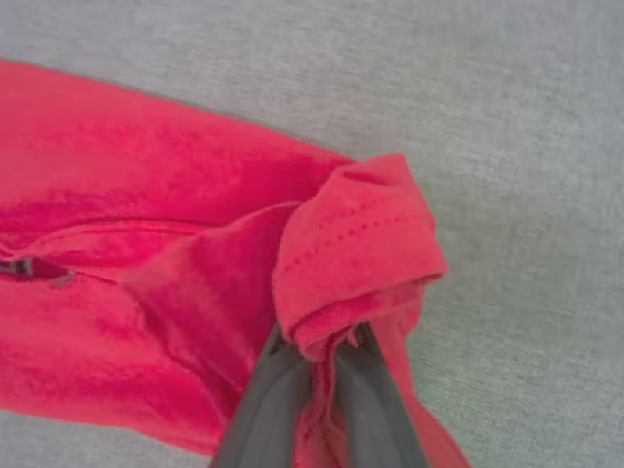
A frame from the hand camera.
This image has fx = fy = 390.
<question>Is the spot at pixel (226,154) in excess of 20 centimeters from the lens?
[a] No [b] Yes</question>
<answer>a</answer>
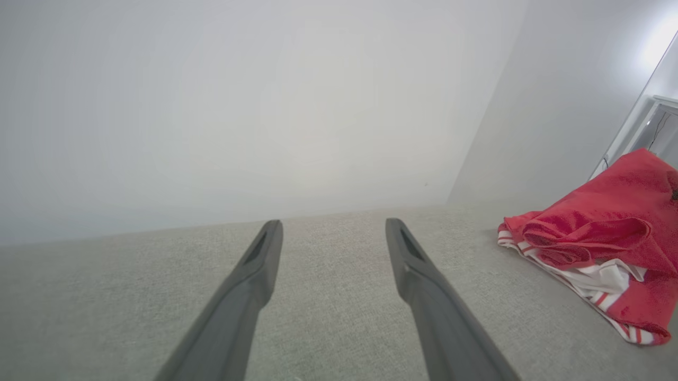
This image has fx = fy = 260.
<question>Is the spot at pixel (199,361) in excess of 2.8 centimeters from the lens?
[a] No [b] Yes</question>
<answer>b</answer>
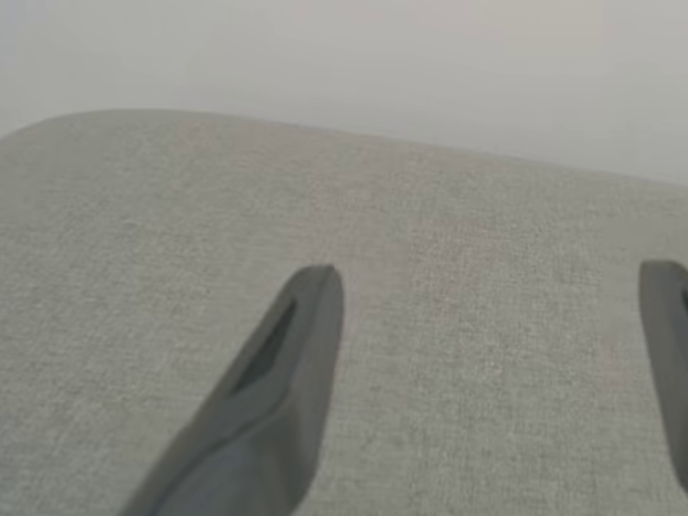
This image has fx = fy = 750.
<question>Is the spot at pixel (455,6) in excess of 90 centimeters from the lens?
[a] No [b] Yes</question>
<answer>a</answer>
